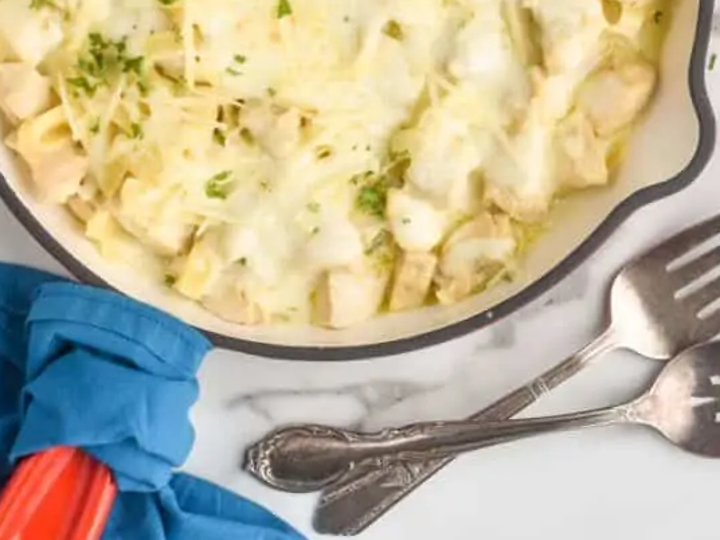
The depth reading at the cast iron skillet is 83.3 cm.
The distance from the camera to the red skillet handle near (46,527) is 83.5 cm.
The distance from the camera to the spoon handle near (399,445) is 87.0 cm.
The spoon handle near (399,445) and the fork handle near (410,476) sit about 1.4 cm from each other.
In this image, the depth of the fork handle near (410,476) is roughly 87.6 cm.
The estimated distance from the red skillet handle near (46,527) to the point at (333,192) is 15.1 cm.
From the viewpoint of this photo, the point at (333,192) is 84.0 cm away.
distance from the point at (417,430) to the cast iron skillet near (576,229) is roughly 9.8 cm
